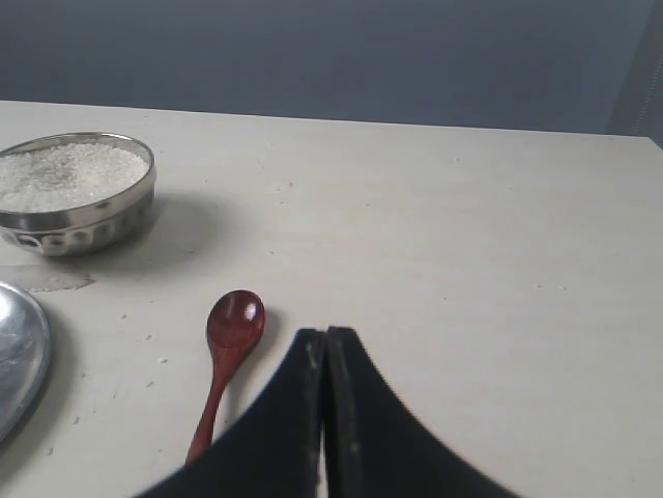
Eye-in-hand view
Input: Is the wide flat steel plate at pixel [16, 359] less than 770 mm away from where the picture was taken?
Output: yes
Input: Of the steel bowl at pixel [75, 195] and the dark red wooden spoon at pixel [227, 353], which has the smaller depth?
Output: the dark red wooden spoon
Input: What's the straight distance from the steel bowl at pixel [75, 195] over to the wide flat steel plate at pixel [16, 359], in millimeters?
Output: approximately 136 mm
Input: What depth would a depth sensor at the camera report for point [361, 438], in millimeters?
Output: approximately 73 mm
